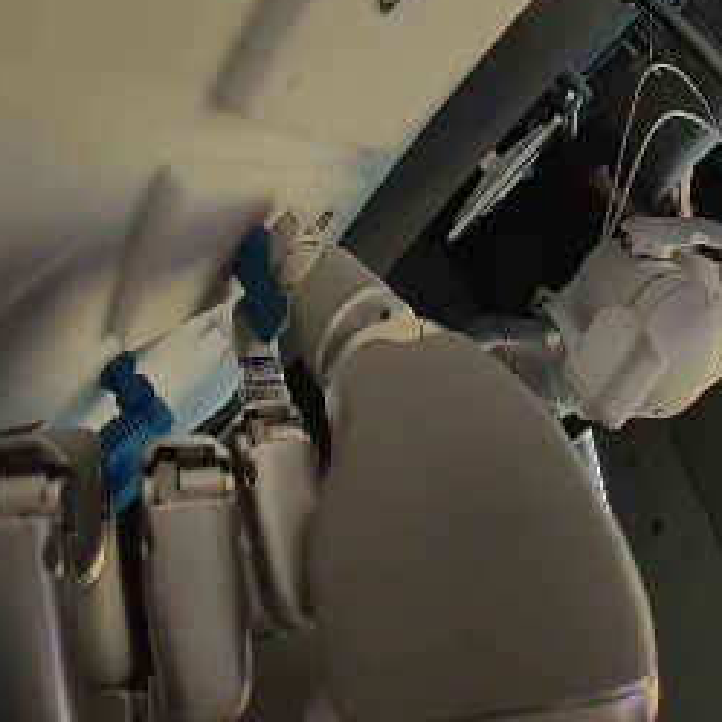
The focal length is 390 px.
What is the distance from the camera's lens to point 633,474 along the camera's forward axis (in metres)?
2.240

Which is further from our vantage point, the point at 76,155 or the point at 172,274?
the point at 172,274

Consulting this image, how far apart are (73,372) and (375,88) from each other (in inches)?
4.59

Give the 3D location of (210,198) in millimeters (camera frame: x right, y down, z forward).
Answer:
(-39, -34, 94)

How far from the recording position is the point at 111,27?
4.6 centimetres

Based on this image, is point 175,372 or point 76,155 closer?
point 76,155

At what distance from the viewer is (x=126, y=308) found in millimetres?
98

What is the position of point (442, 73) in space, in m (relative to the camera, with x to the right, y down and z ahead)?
(0.034, -0.097, 0.148)

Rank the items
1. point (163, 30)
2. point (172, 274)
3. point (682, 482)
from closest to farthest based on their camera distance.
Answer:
point (163, 30) < point (172, 274) < point (682, 482)

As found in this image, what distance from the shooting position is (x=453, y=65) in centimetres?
14.9

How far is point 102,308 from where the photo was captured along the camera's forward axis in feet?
0.308

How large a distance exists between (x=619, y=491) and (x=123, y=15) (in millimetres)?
2935

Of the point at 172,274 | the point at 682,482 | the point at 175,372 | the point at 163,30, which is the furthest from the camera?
the point at 682,482

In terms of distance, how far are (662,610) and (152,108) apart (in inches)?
87.02

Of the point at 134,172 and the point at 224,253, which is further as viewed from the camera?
the point at 224,253

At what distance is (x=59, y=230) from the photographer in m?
0.063

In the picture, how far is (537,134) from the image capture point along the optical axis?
4.150ft

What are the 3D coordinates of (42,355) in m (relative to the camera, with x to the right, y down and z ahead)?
(-0.081, -0.003, 0.080)

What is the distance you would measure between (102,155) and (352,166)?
0.375 ft

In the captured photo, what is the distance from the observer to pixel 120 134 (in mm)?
62

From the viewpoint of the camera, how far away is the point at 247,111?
78 millimetres

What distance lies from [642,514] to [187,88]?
2668mm

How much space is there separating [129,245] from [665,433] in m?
2.996
